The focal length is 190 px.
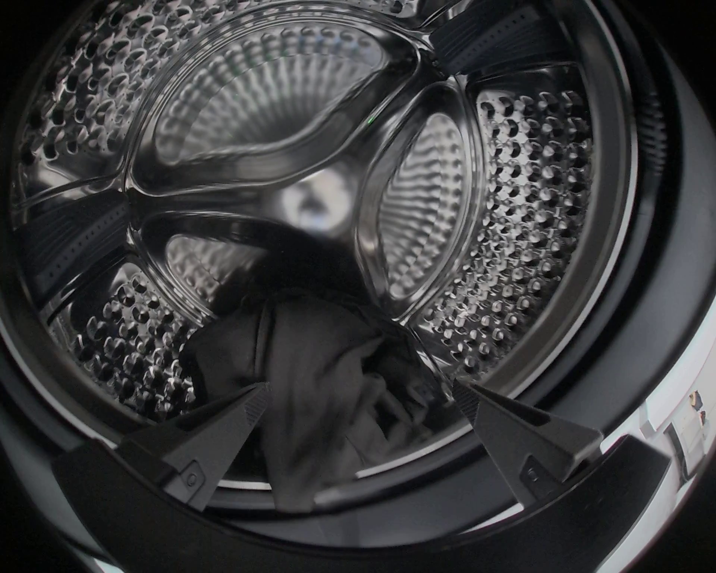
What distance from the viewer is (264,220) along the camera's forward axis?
18.1cm

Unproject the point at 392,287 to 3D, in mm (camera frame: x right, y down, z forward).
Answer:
(55, 2, 299)

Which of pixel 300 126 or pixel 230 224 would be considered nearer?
pixel 300 126

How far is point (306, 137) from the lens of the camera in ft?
0.491

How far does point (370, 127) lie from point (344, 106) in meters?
0.033

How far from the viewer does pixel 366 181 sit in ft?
0.616

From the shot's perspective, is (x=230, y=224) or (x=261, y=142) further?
(x=230, y=224)

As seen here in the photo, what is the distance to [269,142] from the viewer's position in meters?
0.147

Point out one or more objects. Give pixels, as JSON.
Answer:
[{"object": "dark garment", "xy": [313, 387]}, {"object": "steel drum", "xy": [514, 194]}]

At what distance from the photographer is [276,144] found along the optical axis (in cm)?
14.8

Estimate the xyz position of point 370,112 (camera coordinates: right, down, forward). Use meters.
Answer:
(0.013, -0.170, 0.149)

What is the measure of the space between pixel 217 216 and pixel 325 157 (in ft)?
0.416

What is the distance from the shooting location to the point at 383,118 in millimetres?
153

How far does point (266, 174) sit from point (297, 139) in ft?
0.143

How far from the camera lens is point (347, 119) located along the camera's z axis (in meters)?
0.150

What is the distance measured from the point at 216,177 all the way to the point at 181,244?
0.299 ft

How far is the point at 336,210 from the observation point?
0.193m
